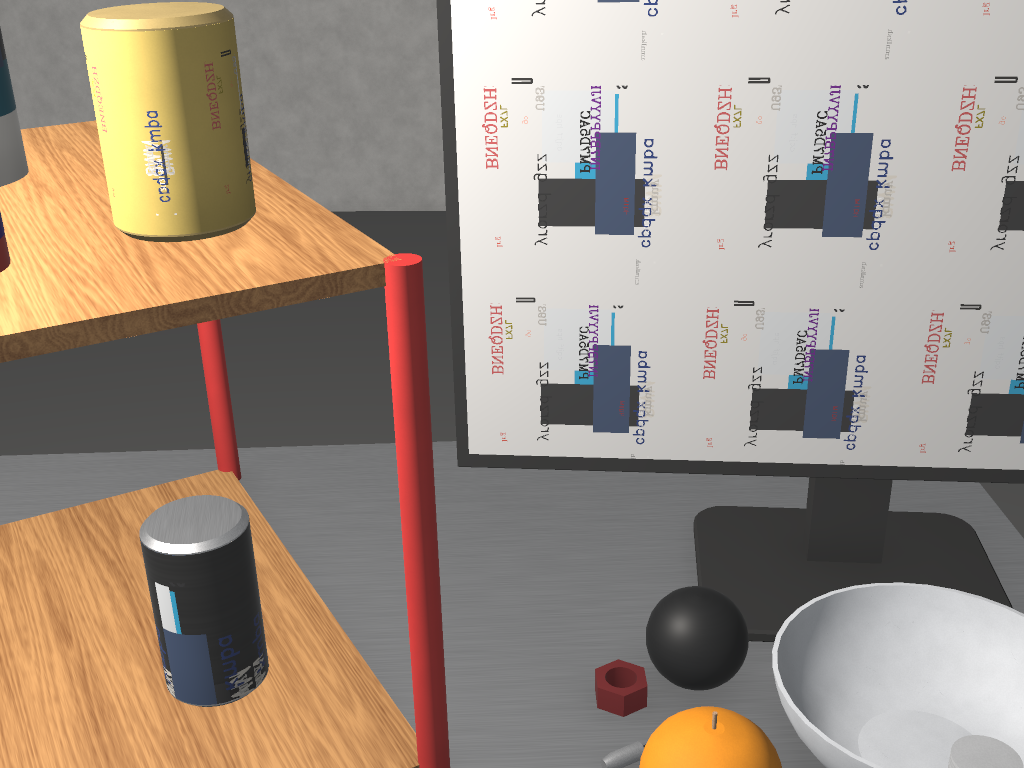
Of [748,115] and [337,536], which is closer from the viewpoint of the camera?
[748,115]

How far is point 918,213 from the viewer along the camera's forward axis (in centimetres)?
75.3

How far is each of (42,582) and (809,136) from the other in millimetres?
636

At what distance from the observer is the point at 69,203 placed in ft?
2.189

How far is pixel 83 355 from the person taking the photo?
2904 millimetres

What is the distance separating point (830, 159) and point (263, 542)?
1.678ft

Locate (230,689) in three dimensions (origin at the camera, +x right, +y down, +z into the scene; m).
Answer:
(-0.178, 0.193, 0.737)

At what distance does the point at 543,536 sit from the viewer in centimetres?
94.0

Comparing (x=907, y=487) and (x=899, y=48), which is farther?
(x=907, y=487)

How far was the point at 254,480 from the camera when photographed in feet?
3.387

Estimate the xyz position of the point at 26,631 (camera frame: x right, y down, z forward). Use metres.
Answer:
(-0.341, 0.174, 0.819)

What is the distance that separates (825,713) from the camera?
0.725 metres

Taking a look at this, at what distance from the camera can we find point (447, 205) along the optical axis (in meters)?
0.782

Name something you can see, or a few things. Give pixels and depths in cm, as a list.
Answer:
- nut (621, 688): 74.3 cm
- plug (623, 756): 69.8 cm

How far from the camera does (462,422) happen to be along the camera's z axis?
850 millimetres

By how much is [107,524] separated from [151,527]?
10.35 inches

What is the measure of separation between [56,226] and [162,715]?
0.315 m

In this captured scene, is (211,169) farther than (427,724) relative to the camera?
No
